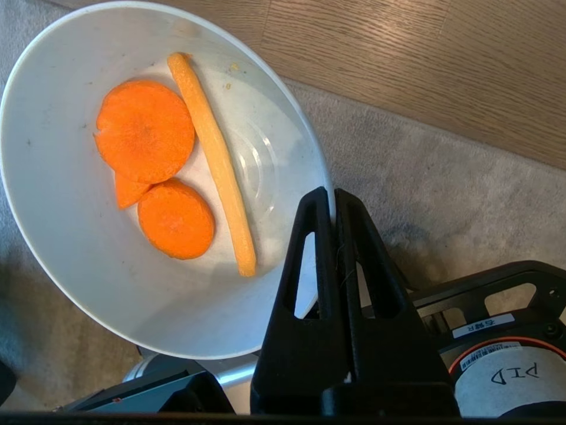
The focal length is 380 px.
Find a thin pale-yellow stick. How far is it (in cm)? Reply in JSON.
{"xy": [195, 99], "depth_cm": 14.2}
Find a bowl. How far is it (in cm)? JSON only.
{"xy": [179, 306], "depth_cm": 16.2}
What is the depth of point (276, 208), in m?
0.16
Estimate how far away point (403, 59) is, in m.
0.69
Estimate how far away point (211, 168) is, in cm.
15.1
